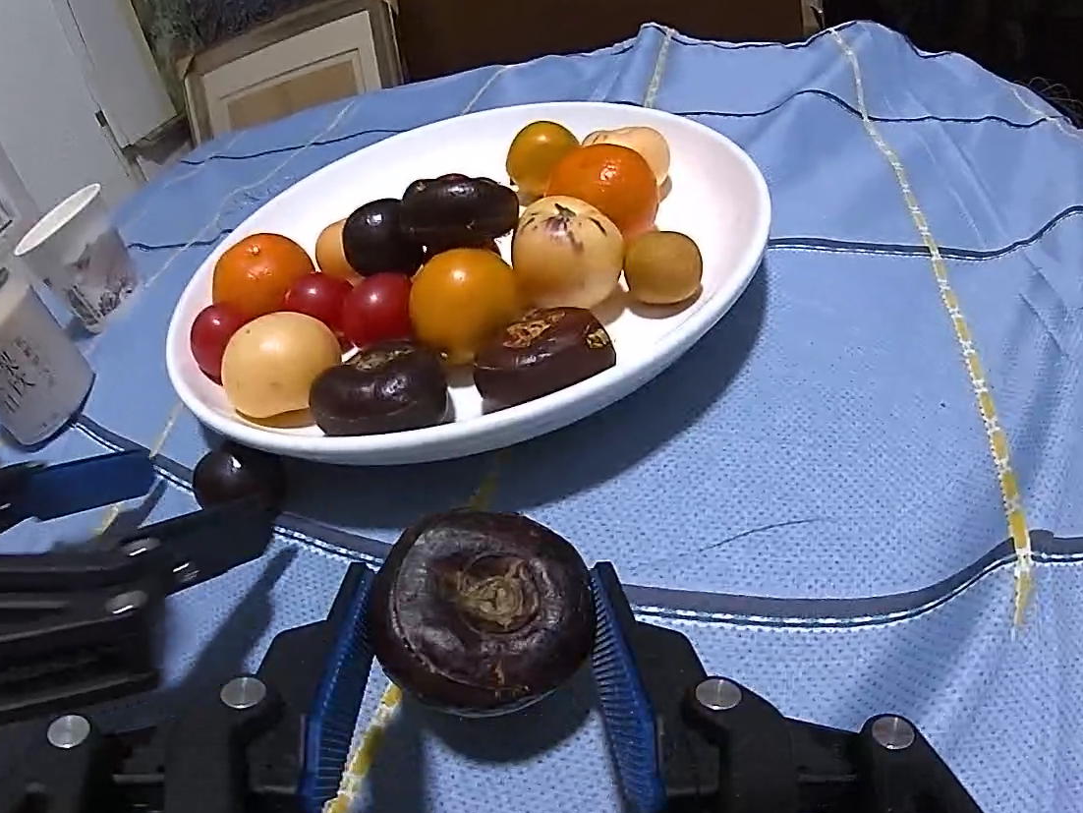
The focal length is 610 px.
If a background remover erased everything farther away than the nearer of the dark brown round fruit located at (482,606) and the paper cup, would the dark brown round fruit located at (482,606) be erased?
no
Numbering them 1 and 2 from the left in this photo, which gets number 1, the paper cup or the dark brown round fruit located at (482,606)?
the paper cup
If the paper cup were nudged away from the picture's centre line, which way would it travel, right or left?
left
